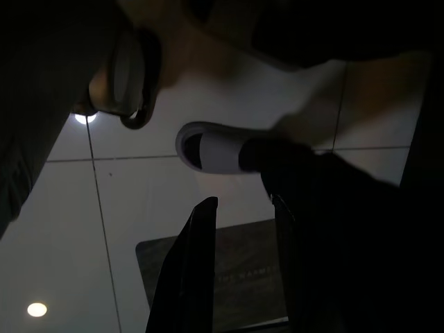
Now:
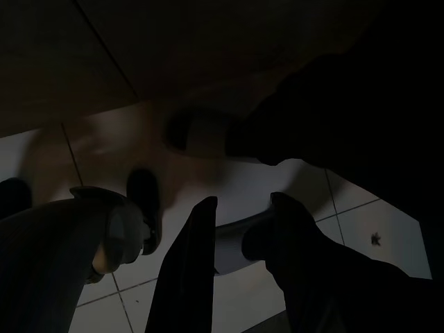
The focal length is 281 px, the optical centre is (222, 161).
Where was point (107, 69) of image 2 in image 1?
out of view
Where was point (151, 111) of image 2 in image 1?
out of view
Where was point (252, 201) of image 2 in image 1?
[256, 110]
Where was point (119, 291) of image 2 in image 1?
[93, 159]
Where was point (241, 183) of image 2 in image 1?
[252, 87]
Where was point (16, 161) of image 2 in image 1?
out of view
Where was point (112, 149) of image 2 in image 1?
out of view
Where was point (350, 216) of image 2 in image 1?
[343, 158]
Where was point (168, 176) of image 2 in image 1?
[176, 51]
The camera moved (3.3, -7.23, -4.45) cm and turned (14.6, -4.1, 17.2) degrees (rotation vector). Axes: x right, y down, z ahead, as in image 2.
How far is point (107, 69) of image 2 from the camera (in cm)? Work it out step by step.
Match in image 1: out of view, so can't triangulate
Estimated depth ≈ 36.1 cm
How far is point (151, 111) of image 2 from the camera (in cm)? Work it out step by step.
Match in image 1: out of view, so can't triangulate
Estimated depth ≈ 58.9 cm
